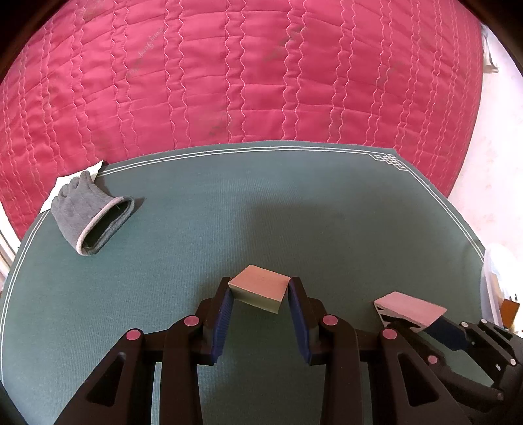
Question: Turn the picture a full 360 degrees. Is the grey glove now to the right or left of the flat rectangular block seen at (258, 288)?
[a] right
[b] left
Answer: [b]

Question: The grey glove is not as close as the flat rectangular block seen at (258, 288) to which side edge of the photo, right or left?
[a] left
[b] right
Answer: [b]

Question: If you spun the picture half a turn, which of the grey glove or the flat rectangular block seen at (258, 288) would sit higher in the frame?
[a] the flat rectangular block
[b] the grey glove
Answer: [a]

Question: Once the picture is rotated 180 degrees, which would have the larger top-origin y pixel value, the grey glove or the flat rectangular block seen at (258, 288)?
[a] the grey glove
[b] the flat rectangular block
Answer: [a]

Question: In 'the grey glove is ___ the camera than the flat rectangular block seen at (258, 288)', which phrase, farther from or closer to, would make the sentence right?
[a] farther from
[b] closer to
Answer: [a]

